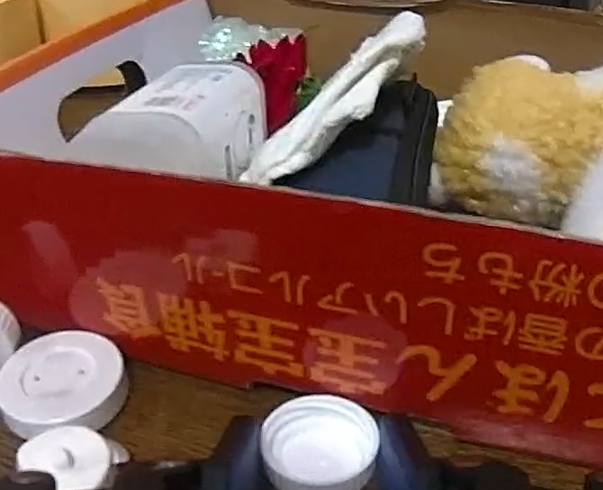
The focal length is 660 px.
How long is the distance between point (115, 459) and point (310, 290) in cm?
6.7

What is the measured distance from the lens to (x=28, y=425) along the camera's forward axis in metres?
0.172

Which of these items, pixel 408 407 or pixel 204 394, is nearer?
pixel 408 407

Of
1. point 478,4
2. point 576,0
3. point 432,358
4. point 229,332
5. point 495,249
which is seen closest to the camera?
point 495,249

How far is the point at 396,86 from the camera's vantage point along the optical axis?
245 millimetres

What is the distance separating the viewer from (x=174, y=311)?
182 mm

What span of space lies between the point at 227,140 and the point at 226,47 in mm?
136

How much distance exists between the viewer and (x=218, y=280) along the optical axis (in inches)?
6.63

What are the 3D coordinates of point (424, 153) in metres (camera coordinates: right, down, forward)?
(0.042, -0.031, 0.224)

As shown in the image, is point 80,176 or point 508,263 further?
point 80,176

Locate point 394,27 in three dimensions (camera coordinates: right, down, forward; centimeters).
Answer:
(3.2, -7.6, 22.3)

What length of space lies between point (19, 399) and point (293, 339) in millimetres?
83

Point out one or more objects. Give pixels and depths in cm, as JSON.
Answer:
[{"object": "upturned white cap", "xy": [319, 445], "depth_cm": 14.3}, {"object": "plush toy", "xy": [587, 147], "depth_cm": 18.5}, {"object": "white bottle", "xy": [183, 121], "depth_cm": 19.9}, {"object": "small stopper", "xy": [70, 457], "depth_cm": 15.8}, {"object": "red cardboard box", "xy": [407, 345], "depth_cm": 15.8}, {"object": "flat lid", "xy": [63, 379], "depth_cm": 18.6}]

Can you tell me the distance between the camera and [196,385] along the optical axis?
19.5 cm

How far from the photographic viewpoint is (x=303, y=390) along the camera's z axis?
187mm

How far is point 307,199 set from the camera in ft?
0.471

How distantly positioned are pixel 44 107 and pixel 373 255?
0.180 metres

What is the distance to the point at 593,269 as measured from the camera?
0.128 m
